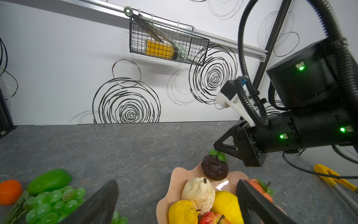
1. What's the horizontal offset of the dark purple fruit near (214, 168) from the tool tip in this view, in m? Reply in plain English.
The horizontal offset in the image from the tool tip to the dark purple fruit near (214, 168) is 0.085 m to the right.
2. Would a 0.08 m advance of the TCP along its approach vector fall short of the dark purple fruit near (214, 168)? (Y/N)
Y.
